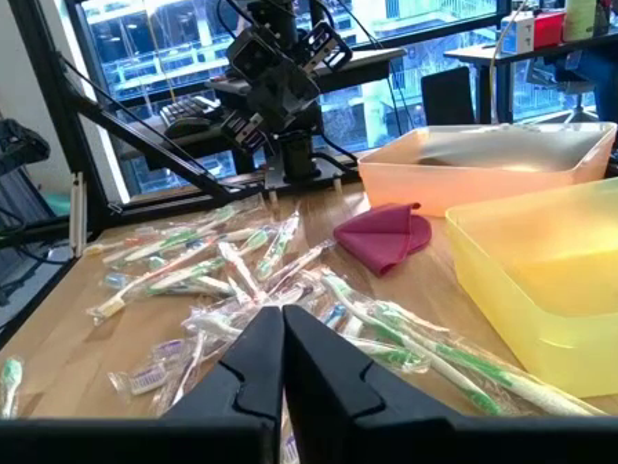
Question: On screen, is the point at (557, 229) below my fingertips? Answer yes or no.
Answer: No.

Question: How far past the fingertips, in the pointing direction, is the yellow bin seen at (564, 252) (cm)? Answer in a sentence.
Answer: The gripper's remaining advance to be level with the yellow bin seen at (564, 252) is 28.5 centimeters.

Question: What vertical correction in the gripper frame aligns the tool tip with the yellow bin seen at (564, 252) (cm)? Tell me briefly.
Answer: Go 9.5 centimeters down.

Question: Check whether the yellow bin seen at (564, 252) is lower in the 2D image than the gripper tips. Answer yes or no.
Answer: No.

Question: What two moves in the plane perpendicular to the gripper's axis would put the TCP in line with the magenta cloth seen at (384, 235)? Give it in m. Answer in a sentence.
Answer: The gripper should go 0.148 meters to the right and 0.115 meters down.

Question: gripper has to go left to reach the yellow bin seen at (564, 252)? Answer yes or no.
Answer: no

